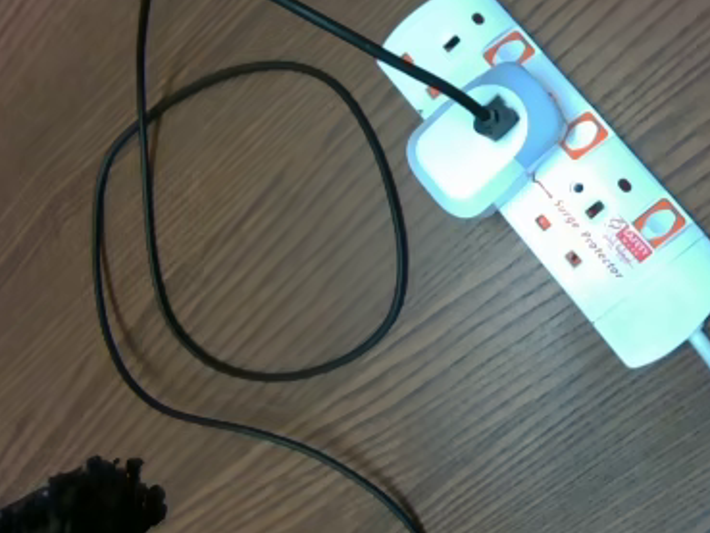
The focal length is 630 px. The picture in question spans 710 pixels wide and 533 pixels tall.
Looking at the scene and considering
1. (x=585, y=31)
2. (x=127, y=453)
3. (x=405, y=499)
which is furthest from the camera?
(x=127, y=453)

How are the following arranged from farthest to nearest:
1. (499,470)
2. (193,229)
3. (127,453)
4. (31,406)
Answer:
(31,406), (127,453), (193,229), (499,470)

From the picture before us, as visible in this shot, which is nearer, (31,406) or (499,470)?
(499,470)

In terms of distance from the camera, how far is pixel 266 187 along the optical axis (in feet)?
1.261

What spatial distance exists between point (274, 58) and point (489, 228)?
166 mm

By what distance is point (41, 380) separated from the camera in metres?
0.469

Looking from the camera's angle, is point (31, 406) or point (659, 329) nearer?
point (659, 329)

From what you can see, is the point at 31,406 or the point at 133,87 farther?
the point at 31,406

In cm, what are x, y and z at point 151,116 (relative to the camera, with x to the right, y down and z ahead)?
(-12.7, -9.5, 41.6)

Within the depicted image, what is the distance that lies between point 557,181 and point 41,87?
365mm

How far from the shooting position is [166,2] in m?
0.413

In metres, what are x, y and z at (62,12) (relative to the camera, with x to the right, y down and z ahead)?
(-0.194, -0.171, 0.451)

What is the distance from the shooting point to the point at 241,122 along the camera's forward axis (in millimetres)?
391

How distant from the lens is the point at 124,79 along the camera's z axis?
42.9 centimetres

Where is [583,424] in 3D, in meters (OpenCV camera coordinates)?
(0.117, 0.081, 0.306)

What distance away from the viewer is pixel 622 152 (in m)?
0.275

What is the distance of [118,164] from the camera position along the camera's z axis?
17.04 inches

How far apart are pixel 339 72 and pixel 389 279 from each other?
0.401ft

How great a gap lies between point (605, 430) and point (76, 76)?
0.403 meters

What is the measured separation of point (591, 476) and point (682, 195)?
0.149 metres

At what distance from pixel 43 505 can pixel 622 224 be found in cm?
25.4

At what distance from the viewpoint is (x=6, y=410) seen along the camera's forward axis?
48.4 centimetres

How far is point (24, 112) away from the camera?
468 millimetres
